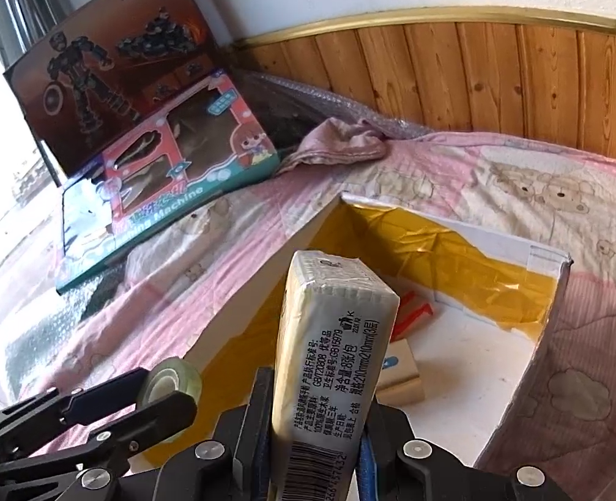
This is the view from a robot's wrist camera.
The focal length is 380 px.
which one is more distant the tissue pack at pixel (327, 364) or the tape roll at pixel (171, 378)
The tape roll
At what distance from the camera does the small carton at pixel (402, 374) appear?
Roughly 28.8 centimeters
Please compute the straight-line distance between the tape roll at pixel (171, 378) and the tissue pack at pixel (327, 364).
Roughly 13.6 centimeters
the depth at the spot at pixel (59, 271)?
Roughly 61.1 centimeters
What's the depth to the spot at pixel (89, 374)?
Roughly 47.7 centimeters
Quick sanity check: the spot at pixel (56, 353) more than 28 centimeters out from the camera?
Yes
